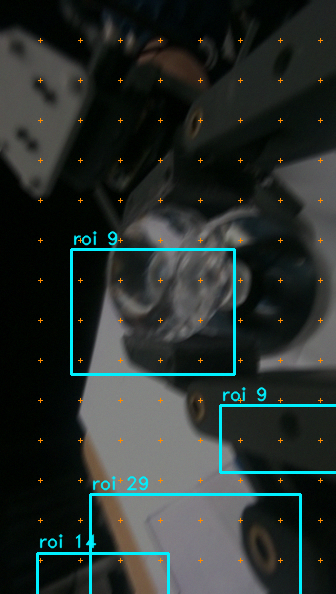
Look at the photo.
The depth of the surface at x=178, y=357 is seventy-seven millimetres.
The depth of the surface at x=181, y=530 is two hundred sixteen millimetres.
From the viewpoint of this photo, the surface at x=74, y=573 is one thousand three hundred seventy millimetres away.
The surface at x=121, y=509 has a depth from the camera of four hundred fifty-seven millimetres.
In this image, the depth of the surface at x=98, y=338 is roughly five hundred forty-two millimetres.
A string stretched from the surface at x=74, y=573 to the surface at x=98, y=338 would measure one thousand four hundred seventy-four millimetres.
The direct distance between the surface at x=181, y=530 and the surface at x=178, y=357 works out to two hundred six millimetres.
